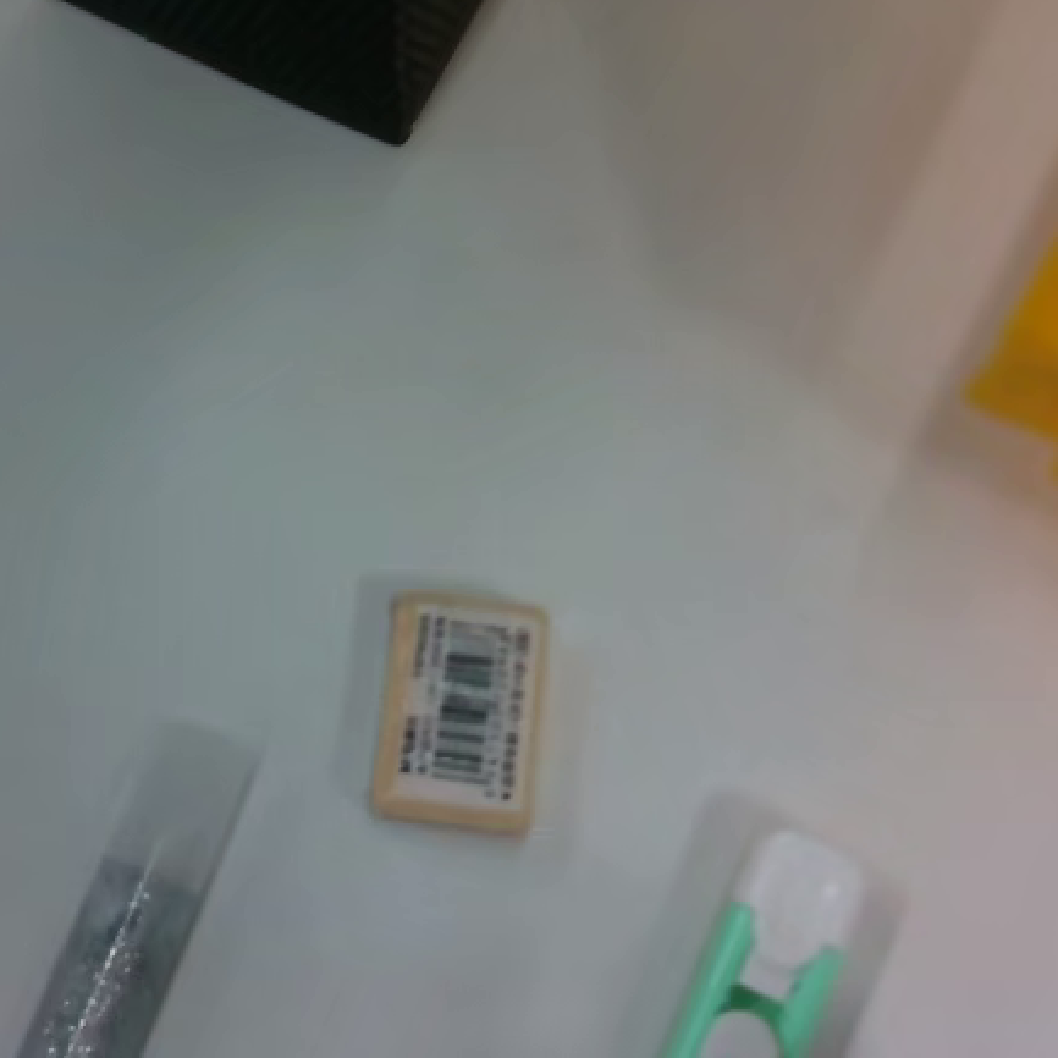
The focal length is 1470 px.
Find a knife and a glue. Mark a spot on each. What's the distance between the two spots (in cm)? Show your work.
Knife: at (766, 961), depth ≈ 19.4 cm
Glue: at (130, 937), depth ≈ 21.1 cm
Difference in the image plane ≈ 8.5 cm
Depth difference = 21.1 - 19.4 = 1.7 cm
Total distance = √(difference in the image plane² + depth difference²) = √(8.5² + 1.7²) = 8.7 cm
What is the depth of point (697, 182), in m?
0.239
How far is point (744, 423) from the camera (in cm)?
22.7
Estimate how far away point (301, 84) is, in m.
0.243
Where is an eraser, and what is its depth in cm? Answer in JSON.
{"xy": [460, 709], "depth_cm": 20.6}
